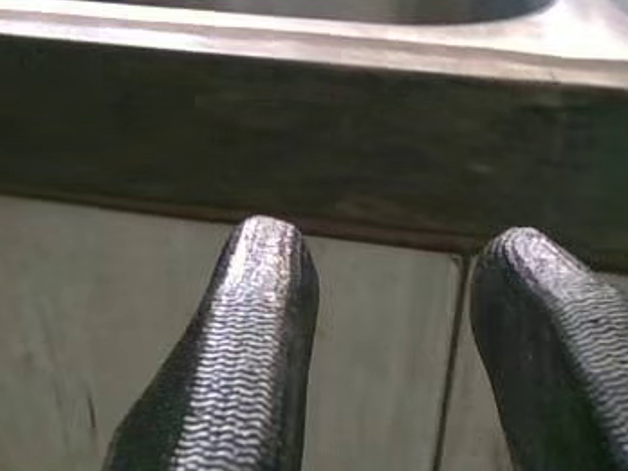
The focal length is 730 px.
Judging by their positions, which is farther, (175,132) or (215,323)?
(175,132)

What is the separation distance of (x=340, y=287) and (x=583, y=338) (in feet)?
0.955

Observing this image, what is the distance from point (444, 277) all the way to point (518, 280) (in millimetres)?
258

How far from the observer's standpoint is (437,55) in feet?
0.959

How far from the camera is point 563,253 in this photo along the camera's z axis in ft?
0.303

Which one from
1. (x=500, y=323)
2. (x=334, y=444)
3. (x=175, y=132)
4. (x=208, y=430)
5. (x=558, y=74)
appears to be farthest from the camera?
(x=334, y=444)

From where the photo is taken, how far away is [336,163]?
304 mm

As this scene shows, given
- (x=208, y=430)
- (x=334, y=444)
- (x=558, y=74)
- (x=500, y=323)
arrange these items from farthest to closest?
(x=334, y=444), (x=558, y=74), (x=500, y=323), (x=208, y=430)

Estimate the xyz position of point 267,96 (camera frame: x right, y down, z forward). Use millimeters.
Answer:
(-18, -56, 293)

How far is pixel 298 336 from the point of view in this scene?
3.03 inches

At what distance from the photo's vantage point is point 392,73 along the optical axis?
0.278 m

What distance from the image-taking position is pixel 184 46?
0.294m

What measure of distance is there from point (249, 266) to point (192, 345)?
1.7 cm

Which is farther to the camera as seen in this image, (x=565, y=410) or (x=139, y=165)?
(x=139, y=165)

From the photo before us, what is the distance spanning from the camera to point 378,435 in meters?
0.419

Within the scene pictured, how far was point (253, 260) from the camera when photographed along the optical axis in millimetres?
88

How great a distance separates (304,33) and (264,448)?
0.274m

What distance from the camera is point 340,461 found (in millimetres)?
438

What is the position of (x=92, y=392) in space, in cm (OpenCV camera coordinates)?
(-13.4, 9.4, 45.4)

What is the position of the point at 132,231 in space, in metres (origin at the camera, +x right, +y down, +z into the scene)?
(-0.090, -0.002, 0.369)

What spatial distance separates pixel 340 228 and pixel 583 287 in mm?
247

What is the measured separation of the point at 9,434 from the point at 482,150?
37.7 cm
